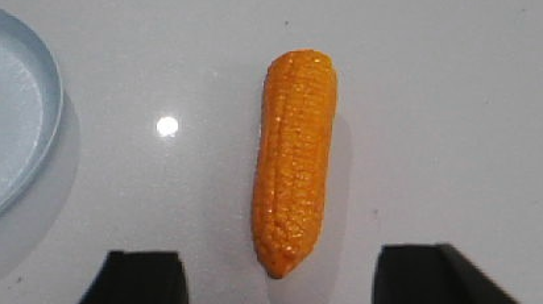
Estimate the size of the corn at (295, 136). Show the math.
Physical size ~ 13.1 cm
Edges: (281, 277), (304, 51)
Size in pixels = sqrt((304 - 281)**2 + (277 - 51)**2) = 227 px
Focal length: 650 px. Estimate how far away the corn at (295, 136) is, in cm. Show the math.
Distance = focal length * physical size / size in pixels = 650 * 13.1 / 227 = 37.5 cm
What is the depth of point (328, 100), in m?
0.369
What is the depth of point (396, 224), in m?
0.369
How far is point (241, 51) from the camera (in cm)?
43.7
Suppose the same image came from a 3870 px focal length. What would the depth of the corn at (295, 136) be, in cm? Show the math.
Distance = focal length * physical size / size in pixels = 3870 * 13.1 / 227 = 223.3 cm
